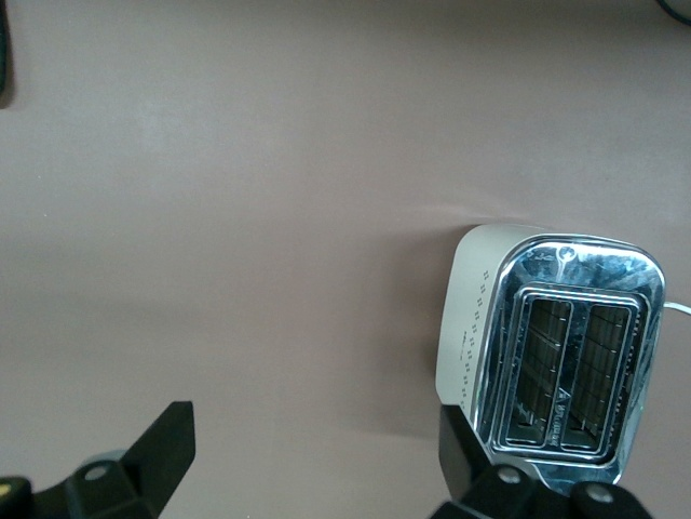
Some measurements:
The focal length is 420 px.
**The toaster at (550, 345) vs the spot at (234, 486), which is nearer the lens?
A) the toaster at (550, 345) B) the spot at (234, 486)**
A

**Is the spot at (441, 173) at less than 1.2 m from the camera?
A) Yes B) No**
A

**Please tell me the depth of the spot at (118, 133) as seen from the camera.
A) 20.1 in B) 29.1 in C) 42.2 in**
A

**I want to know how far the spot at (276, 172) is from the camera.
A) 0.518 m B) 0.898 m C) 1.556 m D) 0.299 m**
A

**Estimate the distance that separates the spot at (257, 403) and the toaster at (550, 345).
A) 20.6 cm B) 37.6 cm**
B

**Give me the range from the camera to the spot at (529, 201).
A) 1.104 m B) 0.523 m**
B

